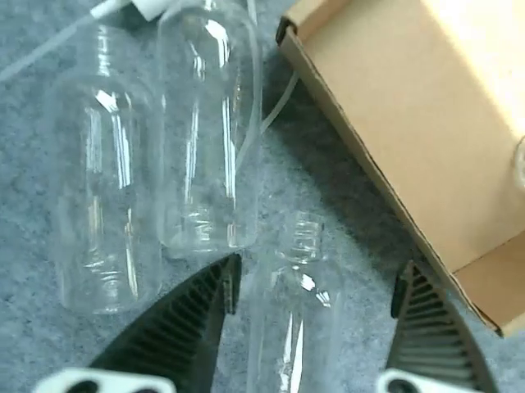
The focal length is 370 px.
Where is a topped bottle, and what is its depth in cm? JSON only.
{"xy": [208, 45], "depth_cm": 15.8}
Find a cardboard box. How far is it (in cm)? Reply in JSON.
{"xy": [416, 79], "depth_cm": 16.8}
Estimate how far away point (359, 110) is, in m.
0.170
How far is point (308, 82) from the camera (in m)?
0.153
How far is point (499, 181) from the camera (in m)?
0.179
